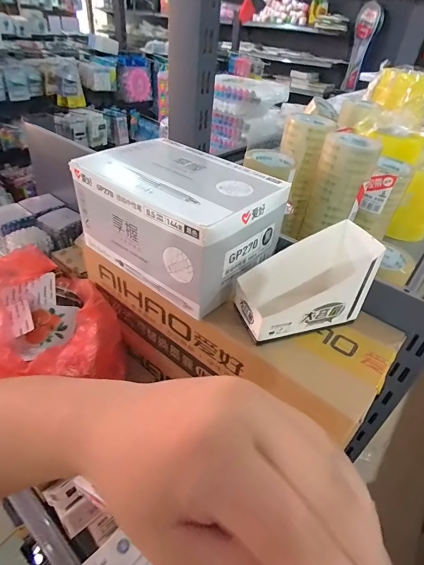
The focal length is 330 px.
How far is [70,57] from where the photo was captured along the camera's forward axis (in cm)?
171.7

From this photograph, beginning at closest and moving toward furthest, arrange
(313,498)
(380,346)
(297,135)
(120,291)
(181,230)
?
(313,498)
(181,230)
(380,346)
(120,291)
(297,135)

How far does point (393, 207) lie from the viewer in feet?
2.16

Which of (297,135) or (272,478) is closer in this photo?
(272,478)

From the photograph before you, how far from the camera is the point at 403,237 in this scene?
928mm

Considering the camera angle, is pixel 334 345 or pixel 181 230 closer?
pixel 181 230

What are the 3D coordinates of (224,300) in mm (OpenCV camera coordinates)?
(15, 22, 397)

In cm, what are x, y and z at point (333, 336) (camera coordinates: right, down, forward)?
(13.3, 5.9, 36.5)

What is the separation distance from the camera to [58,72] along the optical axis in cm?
158.9

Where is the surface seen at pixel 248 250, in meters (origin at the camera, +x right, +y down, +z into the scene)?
(0.041, -0.036, 0.378)

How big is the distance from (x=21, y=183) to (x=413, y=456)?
2.35 meters

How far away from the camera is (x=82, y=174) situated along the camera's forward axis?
0.39m

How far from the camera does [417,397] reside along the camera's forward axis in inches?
66.74

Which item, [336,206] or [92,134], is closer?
[336,206]

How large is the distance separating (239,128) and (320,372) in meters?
0.66

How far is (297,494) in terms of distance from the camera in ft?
0.33

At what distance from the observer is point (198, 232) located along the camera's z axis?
0.31 metres

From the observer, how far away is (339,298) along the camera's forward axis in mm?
339

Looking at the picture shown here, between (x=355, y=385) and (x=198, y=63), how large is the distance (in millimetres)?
456

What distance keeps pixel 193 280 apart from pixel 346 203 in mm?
371

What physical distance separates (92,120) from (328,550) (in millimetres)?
2030

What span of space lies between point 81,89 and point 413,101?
164.4 centimetres

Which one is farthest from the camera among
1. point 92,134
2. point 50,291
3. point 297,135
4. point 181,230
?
point 92,134
